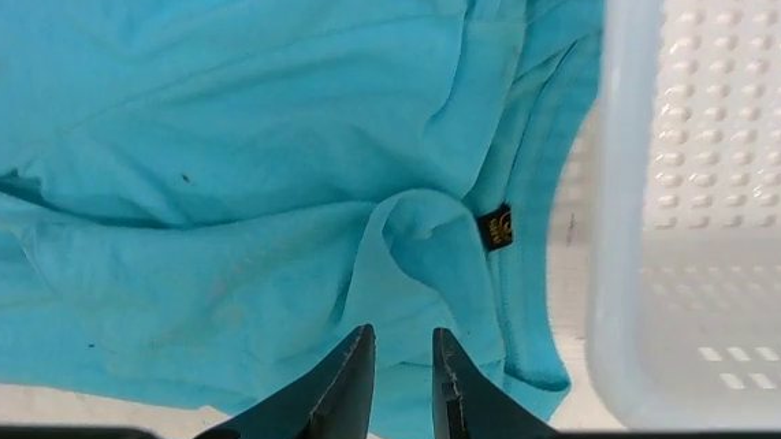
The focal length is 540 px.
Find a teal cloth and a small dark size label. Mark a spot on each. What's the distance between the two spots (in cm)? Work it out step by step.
Teal cloth: at (252, 144), depth ≈ 22.3 cm
Small dark size label: at (495, 226), depth ≈ 23.5 cm
Difference across the image ≈ 10.8 cm
Depth difference = 23.5 − 22.3 = 1.2 cm
Distance = √(difference across the image² + depth difference²) = √(10.8² + 1.2²) = 10.9 cm
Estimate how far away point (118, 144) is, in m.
0.222
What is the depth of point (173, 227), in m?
0.232
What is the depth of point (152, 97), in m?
0.219
